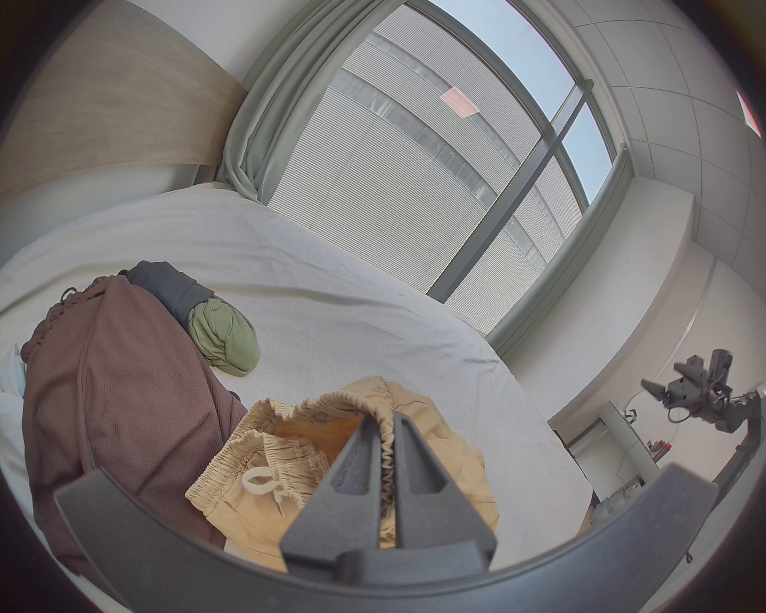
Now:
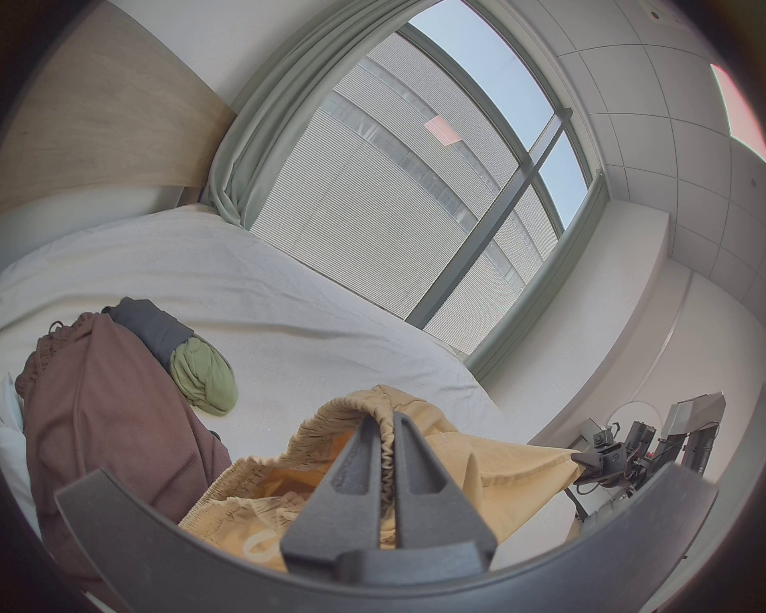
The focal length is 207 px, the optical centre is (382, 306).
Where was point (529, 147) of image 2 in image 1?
[551, 118]
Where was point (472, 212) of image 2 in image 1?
[492, 187]
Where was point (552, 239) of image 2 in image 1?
[576, 215]
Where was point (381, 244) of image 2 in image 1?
[401, 215]
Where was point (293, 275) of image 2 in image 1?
[313, 246]
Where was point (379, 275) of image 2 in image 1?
[400, 248]
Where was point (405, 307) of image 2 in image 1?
[425, 282]
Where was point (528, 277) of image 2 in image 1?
[549, 255]
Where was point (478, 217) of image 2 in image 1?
[497, 192]
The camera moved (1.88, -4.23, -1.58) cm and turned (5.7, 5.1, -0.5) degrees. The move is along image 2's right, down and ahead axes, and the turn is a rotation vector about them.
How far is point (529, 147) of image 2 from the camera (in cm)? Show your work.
Same point in image 1: (551, 118)
Lens distortion: too large to triangulate
Depth ≈ 121.0 cm
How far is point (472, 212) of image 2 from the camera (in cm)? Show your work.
Same point in image 1: (492, 187)
Lens distortion: too large to triangulate
Depth ≈ 140.2 cm
